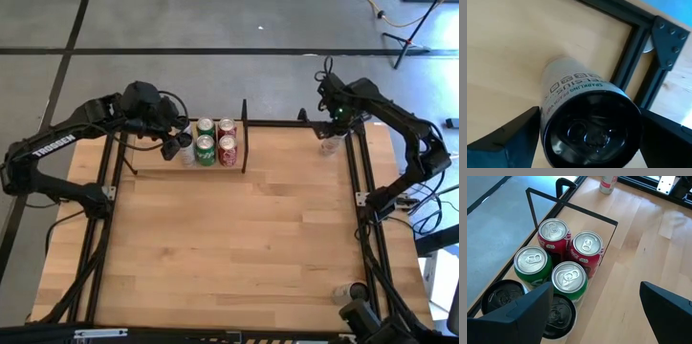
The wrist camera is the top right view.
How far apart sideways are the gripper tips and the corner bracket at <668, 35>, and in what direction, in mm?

123 millimeters right

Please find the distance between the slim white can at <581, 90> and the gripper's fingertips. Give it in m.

0.033 meters

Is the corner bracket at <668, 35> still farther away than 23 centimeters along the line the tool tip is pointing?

no

